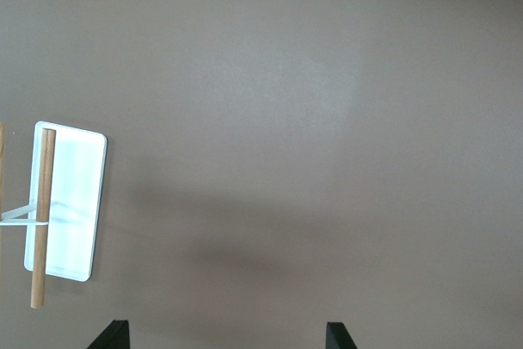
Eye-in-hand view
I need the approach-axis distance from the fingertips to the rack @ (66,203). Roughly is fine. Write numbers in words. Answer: Thirty-five centimetres
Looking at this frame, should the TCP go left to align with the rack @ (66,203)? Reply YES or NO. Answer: YES
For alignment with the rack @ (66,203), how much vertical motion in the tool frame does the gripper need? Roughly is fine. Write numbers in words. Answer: Three centimetres up
